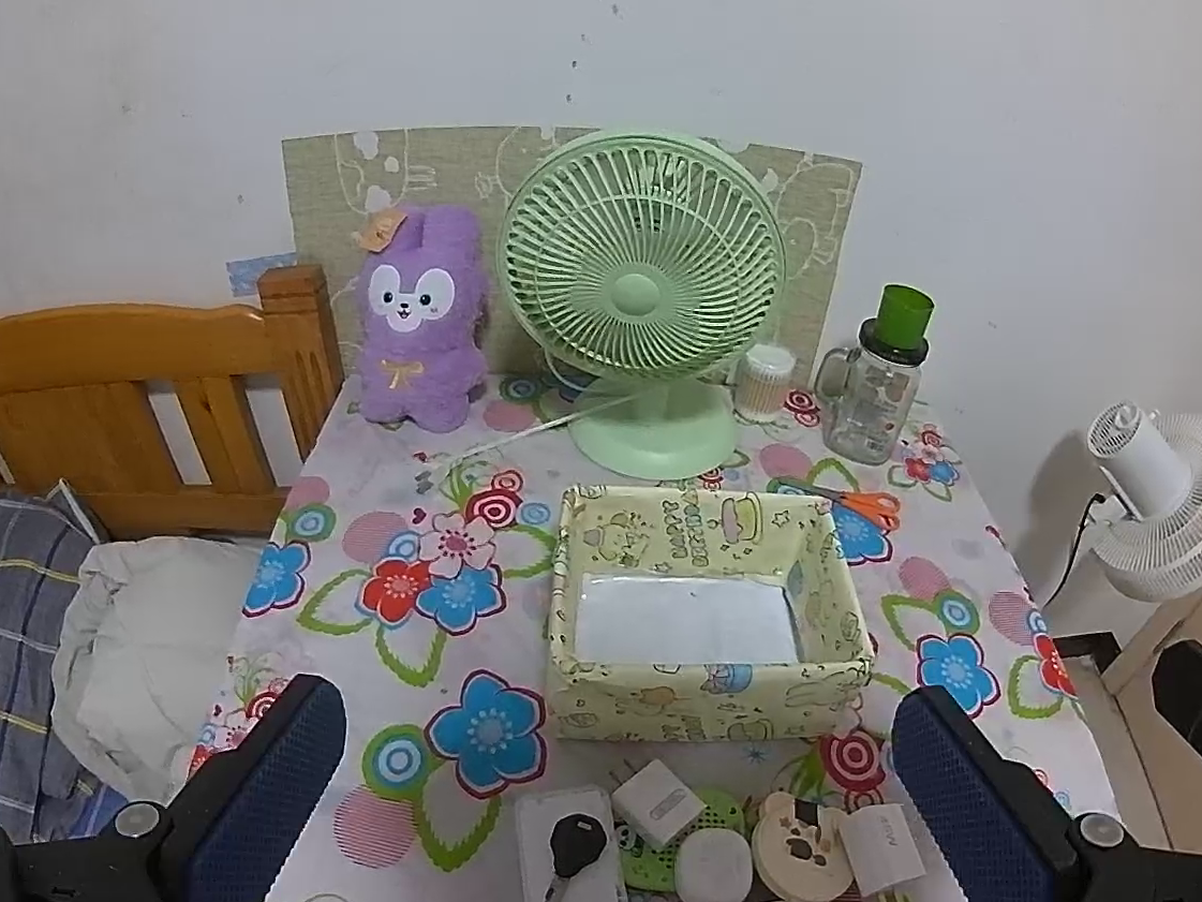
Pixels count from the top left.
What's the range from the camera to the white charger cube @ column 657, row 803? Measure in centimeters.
36.5 centimetres

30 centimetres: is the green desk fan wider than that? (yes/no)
no

